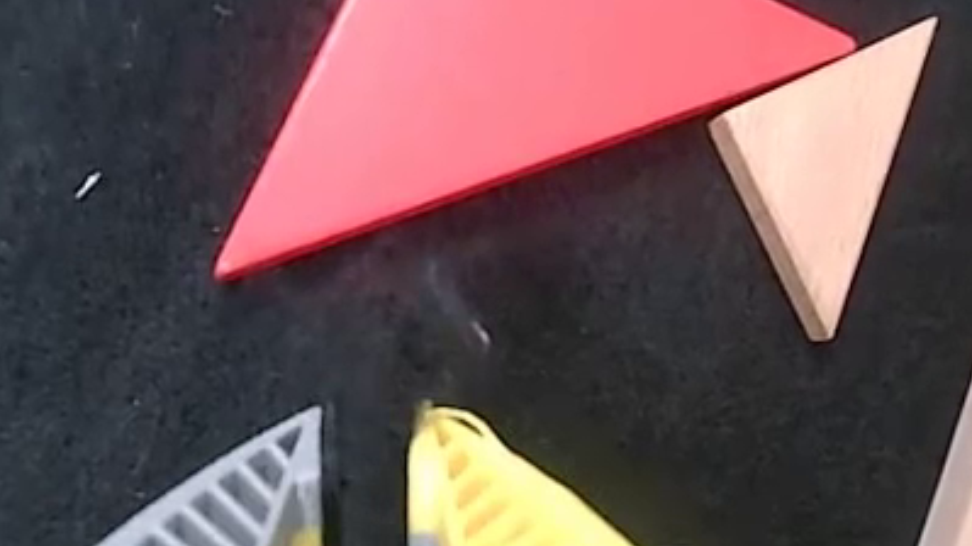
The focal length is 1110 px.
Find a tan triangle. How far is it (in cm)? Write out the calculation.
Pixel: (805, 149)
Edge pixels: (711, 125), (882, 182)
Span in pixels = √((882 - 711)² + (182 - 125)²) = 180 px
Physical span ≈ 2.4 cm
Depth = focal length × physical span / span in pixels = 1110 × 2.4 / 180 = 14.8 cm
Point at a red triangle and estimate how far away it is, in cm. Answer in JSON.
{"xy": [512, 35], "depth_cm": 14.8}
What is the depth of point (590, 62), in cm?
14.9
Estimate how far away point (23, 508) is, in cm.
14.9
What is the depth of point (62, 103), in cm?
15.4
